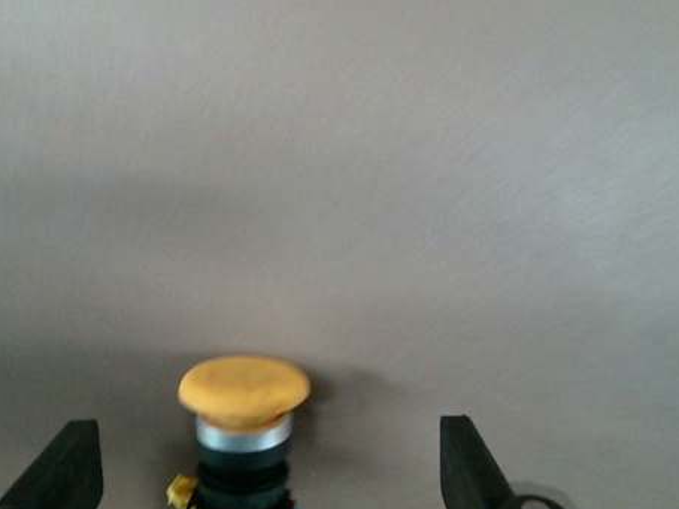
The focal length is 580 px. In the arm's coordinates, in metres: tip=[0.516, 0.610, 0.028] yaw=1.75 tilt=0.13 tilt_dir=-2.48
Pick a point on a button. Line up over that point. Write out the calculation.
Button: at (243, 454)
Spot straight below the gripper: (273, 419)
Error right in the picture ≈ -0.008 m
Error up in the picture ≈ -0.010 m
Picture right, in the arm's axes = (cos(yaw), sin(yaw)) = (cos(1.75), sin(1.75)) = (-0.178, 0.984)
Picture up, in the arm's axes = (-sin(yaw), cos(yaw)) = (-0.984, -0.178)
Move = error right × picture right + error up × picture up = -0.008 × (-0.178, 0.984) + (-0.010) × (-0.984, -0.178) = (0.011, -0.006) m
New position = tip + move = (0.516, 0.610) + (0.011, -0.006) = (0.527, 0.604) m
Distance to move = √(0.011² + (-0.006)²) = 0.013 m
Lined up before the move (within 0.02 m)? 0.013 < 0.02, so yes
